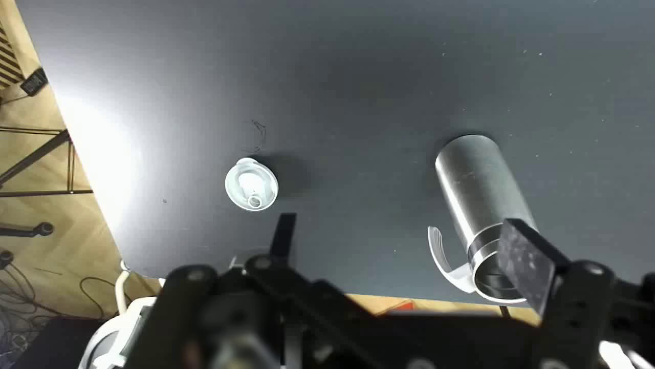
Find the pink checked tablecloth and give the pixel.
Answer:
No pink checked tablecloth in this image
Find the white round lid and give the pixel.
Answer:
(252, 185)
